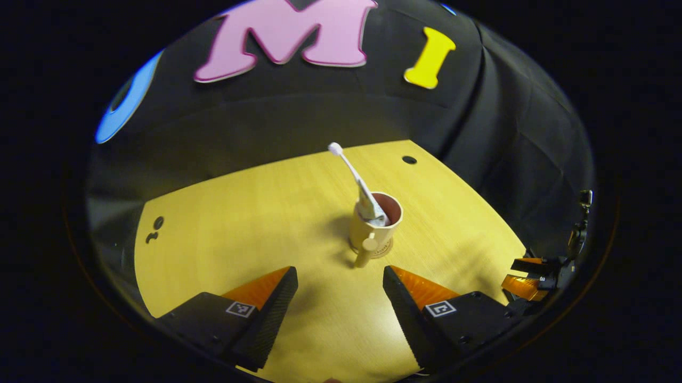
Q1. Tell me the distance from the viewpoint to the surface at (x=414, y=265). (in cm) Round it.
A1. 28 centimeters

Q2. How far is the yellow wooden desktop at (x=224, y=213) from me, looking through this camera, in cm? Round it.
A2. 34 centimeters

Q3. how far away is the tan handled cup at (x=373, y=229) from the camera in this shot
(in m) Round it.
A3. 0.23 meters

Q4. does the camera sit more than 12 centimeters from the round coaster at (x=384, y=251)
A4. yes

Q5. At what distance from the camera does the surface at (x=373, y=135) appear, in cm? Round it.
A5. 53 centimeters

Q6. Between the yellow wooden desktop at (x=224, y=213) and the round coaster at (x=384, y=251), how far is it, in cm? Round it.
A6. 37 centimeters

